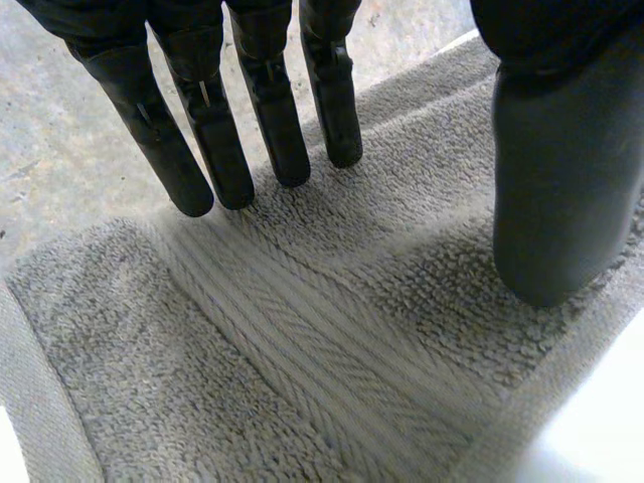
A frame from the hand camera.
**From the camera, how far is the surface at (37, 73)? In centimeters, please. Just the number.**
41.4

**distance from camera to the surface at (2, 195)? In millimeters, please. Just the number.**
402

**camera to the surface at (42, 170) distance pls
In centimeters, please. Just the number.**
42.0

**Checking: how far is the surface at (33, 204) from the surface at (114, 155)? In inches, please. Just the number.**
3.9

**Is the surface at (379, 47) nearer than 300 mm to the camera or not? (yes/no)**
no

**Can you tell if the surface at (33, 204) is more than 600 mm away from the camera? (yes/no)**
no

